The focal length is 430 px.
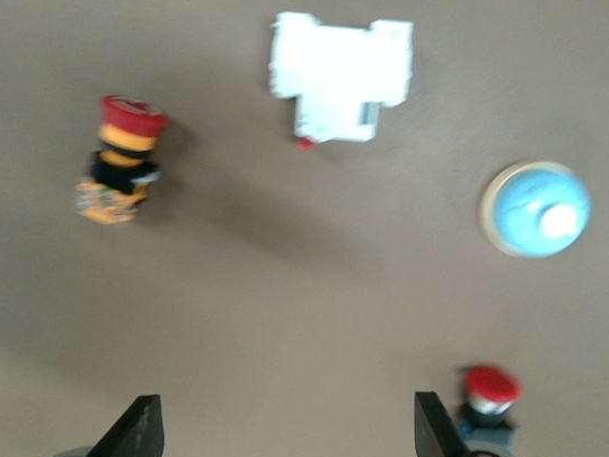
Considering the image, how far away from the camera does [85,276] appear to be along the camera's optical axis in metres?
0.322

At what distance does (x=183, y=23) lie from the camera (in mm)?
276

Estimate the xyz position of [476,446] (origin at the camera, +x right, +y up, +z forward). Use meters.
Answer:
(0.131, -0.167, 0.316)

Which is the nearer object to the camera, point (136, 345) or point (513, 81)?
point (513, 81)

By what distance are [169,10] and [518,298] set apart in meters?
0.314

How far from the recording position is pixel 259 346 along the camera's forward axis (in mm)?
332

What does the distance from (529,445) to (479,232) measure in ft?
0.646

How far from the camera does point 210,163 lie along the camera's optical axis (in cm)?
29.8

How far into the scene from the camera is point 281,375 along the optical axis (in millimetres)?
338

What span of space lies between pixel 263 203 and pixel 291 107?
6.8 cm

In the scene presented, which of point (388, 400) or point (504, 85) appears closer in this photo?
point (504, 85)

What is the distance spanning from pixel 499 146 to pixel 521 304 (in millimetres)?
121

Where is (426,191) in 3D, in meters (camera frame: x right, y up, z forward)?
(0.085, 0.026, 0.299)

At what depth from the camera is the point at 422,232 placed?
1.004 ft

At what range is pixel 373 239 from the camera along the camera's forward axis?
30.8 cm

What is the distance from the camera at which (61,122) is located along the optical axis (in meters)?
0.294

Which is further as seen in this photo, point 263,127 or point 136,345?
point 136,345

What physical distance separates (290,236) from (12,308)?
221mm

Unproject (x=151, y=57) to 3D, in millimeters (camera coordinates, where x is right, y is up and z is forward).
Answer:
(-98, 110, 282)

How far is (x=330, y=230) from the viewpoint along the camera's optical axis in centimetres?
30.7

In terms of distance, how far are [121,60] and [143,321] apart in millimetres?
186
